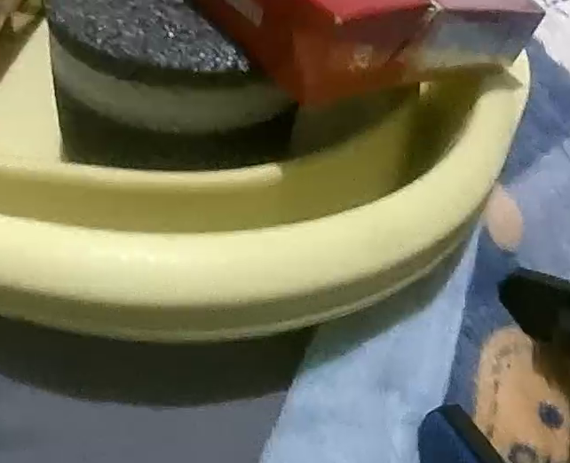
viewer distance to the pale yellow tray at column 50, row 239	0.087 metres
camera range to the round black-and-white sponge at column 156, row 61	0.102 metres
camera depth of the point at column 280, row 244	0.095 metres
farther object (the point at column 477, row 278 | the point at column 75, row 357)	The point at column 477, row 278
